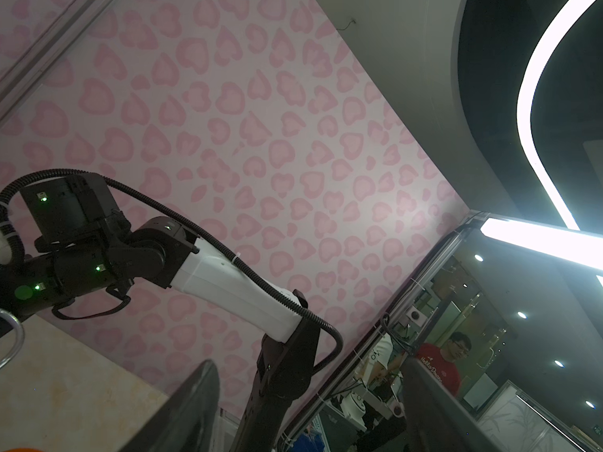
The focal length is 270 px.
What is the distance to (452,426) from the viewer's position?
0.06m

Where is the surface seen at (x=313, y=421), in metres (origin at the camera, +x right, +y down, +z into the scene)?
(0.050, 0.722, 1.052)

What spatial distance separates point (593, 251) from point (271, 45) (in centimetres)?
81.6

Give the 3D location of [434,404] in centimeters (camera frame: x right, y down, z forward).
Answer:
(3.5, 4.4, 7.0)

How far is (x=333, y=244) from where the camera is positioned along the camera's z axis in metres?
0.78

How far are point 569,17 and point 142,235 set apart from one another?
1.90m

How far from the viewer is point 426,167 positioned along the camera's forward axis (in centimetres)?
80.1

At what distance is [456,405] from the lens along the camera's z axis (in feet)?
0.23

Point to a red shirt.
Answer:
(438, 366)

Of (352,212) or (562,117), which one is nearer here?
(352,212)

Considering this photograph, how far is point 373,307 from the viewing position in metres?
0.84

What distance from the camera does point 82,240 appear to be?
0.31 m

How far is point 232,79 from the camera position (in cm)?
64.4

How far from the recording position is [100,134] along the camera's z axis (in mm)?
606

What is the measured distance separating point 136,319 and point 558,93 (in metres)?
2.51

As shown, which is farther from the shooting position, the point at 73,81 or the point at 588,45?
the point at 588,45

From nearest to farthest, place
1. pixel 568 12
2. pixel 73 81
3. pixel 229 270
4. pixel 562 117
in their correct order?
pixel 229 270 < pixel 73 81 < pixel 568 12 < pixel 562 117

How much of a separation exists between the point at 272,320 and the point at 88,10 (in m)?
0.68
